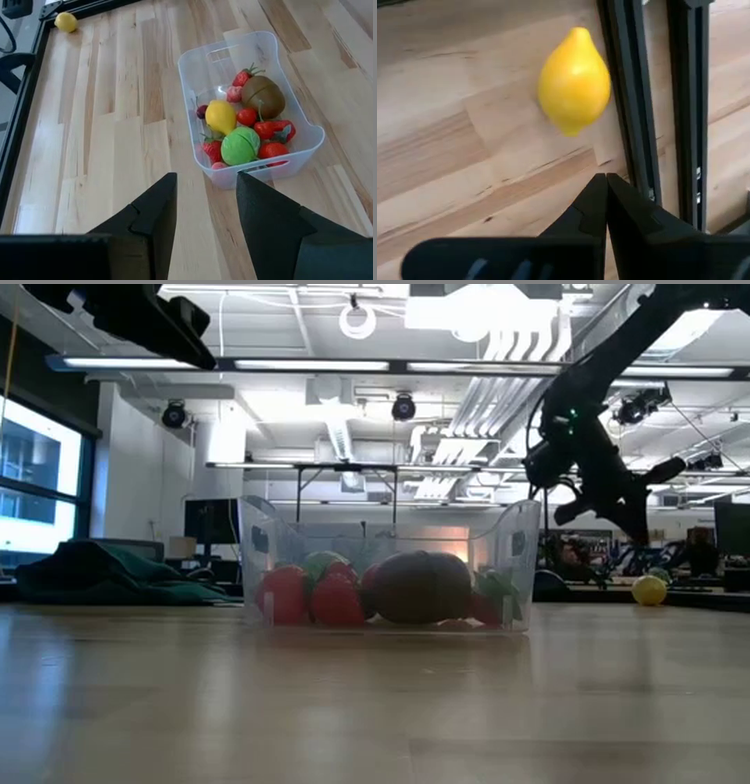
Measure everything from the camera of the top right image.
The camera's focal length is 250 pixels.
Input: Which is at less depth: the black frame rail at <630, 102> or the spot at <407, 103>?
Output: the spot at <407, 103>
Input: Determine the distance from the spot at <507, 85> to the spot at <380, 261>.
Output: roughly 0.15 metres
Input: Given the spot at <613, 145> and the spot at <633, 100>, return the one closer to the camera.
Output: the spot at <633, 100>
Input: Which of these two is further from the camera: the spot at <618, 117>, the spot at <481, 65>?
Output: the spot at <618, 117>
